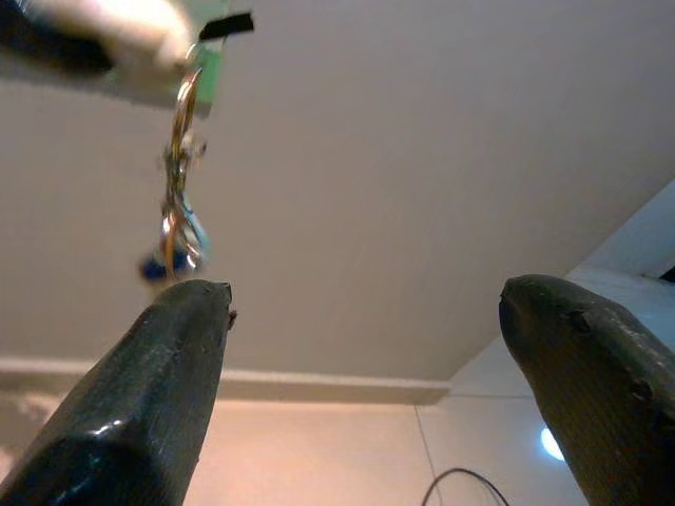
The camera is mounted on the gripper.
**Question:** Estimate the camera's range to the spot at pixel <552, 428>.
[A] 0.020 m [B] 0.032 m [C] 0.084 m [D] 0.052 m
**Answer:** C

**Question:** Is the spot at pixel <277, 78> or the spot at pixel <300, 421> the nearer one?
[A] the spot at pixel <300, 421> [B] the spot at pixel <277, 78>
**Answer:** B

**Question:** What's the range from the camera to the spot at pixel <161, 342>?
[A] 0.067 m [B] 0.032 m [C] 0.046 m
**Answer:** A

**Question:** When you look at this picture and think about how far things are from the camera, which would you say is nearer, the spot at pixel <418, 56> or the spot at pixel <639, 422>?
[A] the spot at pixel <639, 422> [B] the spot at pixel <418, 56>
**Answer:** A

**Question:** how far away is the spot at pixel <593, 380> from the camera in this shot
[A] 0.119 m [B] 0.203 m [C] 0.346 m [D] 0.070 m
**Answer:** D

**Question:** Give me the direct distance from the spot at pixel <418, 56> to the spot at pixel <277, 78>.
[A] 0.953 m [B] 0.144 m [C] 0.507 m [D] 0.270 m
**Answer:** B

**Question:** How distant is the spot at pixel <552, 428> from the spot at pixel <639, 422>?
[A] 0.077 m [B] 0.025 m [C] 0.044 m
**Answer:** B

